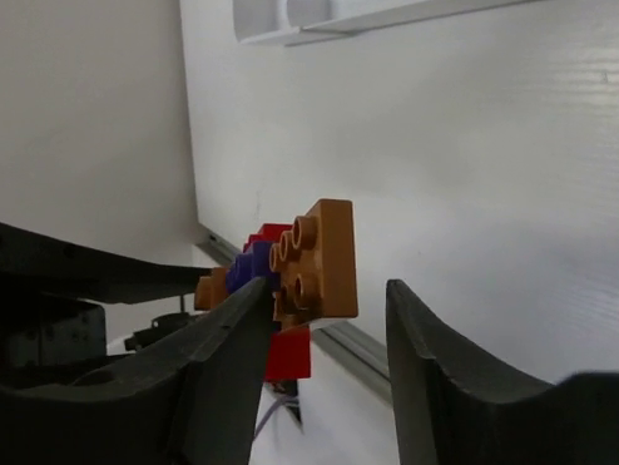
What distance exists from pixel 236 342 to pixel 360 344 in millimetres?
334

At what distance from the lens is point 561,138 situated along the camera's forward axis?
0.719 ft

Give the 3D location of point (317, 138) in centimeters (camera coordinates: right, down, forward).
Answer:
(0.8, -8.2, 42.8)

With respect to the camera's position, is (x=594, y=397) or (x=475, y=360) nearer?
(x=594, y=397)

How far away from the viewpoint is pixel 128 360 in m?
0.087

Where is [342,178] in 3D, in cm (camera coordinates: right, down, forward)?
(2.7, -4.4, 40.0)

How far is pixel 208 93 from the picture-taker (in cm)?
68.5

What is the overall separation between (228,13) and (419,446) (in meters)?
0.584

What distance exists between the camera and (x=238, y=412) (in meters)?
0.102

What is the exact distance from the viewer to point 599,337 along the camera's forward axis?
0.217 metres

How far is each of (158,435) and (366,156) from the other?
1.044 feet

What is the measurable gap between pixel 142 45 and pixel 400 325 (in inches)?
30.13

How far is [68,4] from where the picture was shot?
70.1 centimetres

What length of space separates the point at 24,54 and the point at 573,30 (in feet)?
2.350

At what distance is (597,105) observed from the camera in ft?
0.662

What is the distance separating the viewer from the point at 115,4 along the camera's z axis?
72.7cm

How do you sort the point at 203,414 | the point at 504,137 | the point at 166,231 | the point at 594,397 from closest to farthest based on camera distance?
the point at 594,397
the point at 203,414
the point at 504,137
the point at 166,231

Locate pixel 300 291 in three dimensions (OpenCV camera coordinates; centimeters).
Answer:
(-0.2, 1.7, 14.2)

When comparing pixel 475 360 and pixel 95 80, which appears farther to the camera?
pixel 95 80

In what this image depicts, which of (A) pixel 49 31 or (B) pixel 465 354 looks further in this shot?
(A) pixel 49 31

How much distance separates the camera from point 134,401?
0.178ft

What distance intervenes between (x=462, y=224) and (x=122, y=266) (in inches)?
7.34

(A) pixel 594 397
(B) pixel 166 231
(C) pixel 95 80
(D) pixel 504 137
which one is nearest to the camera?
(A) pixel 594 397
